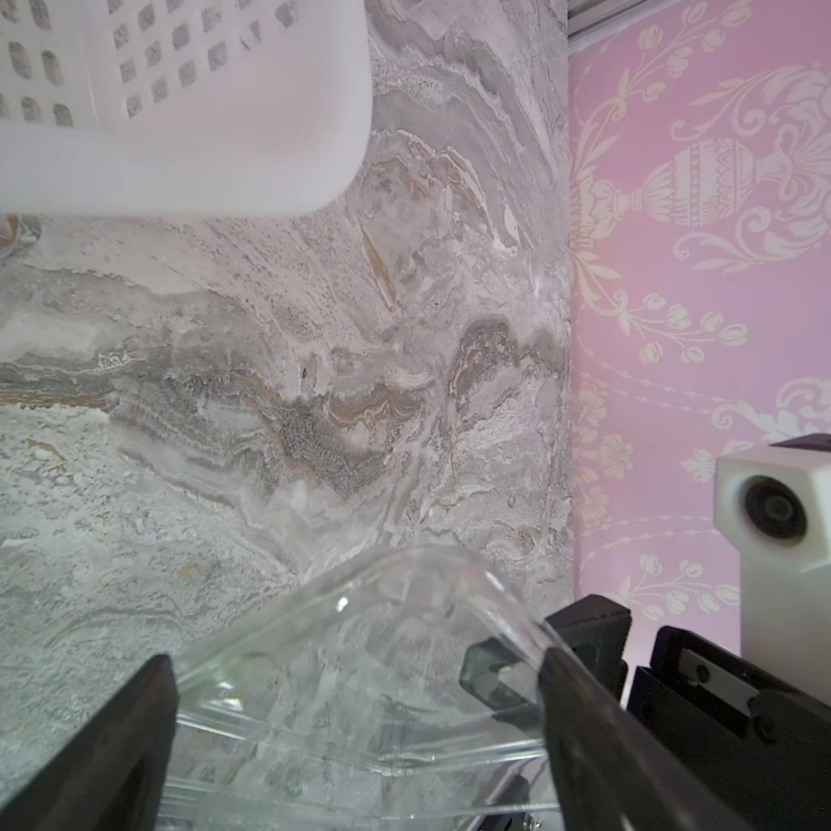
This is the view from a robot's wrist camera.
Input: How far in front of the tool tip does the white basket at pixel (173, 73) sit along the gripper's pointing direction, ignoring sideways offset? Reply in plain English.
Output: Looking down the gripper's axis, the fingertips are behind the white basket at pixel (173, 73) by 13.1 centimetres.
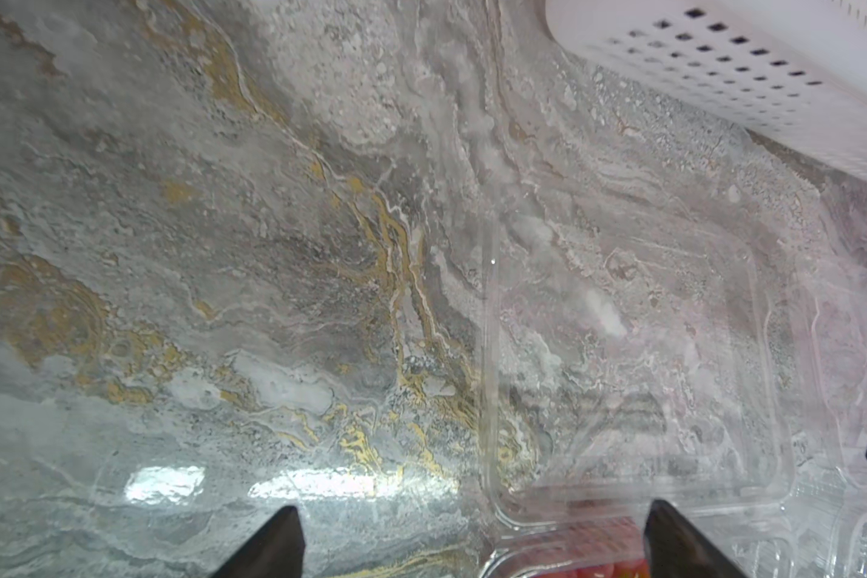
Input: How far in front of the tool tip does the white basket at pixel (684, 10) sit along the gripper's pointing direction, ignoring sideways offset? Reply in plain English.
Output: Looking down the gripper's axis, the fingertips are behind the white basket at pixel (684, 10) by 9.0 centimetres.
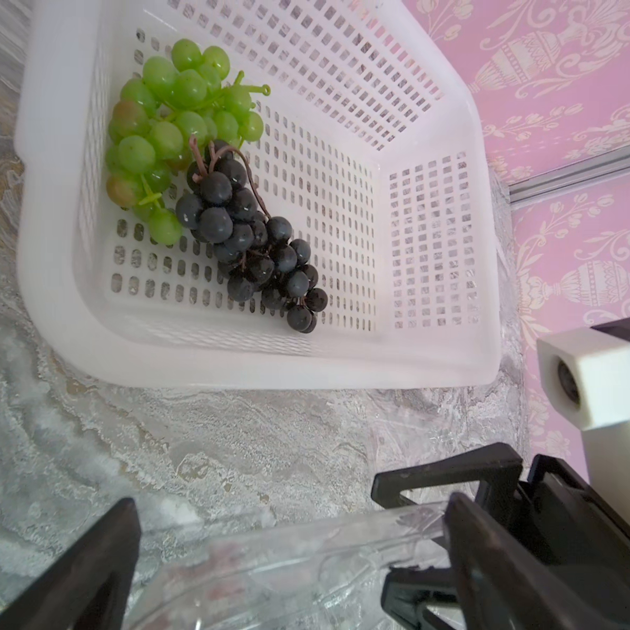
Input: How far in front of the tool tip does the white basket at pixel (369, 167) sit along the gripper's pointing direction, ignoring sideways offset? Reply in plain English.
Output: Looking down the gripper's axis, the fingertips are behind the white basket at pixel (369, 167) by 35.7 centimetres.
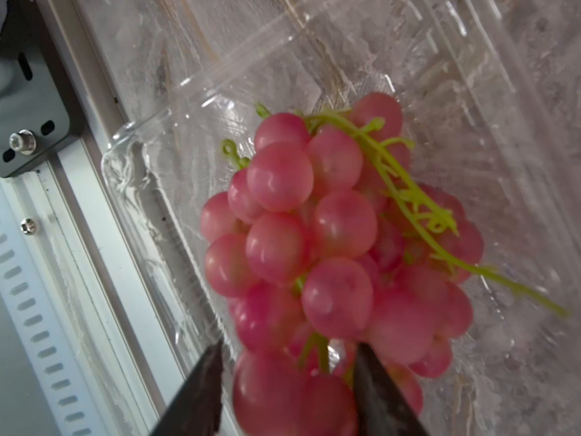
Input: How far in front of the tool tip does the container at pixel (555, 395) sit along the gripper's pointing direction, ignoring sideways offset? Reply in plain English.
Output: Looking down the gripper's axis, the fingertips are behind the container at pixel (555, 395) by 2.8 centimetres.
